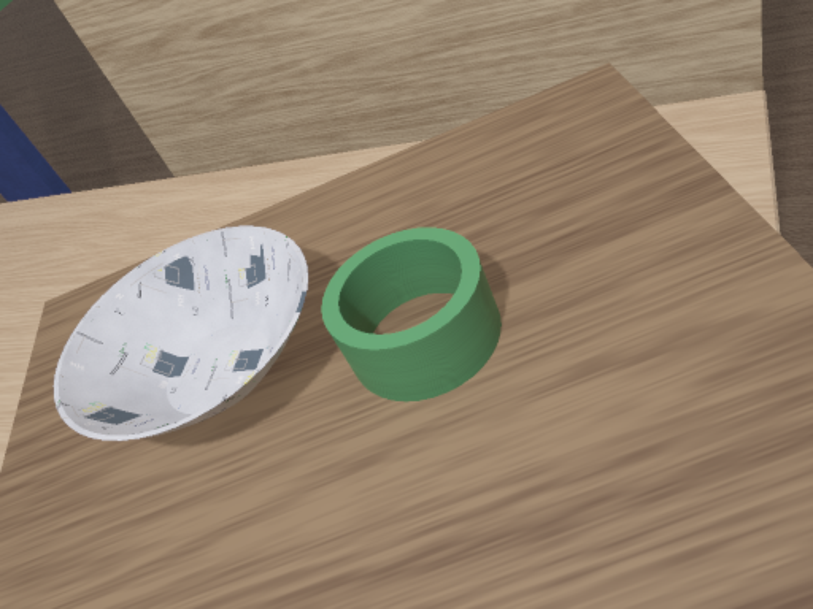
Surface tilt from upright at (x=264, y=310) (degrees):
48°
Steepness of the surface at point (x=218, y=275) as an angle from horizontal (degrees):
45°
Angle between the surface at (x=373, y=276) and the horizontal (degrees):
90°
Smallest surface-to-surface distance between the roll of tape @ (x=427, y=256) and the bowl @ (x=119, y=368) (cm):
1.0 centimeters
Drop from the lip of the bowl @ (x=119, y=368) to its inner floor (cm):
4.7 centimeters
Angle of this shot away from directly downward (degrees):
49°
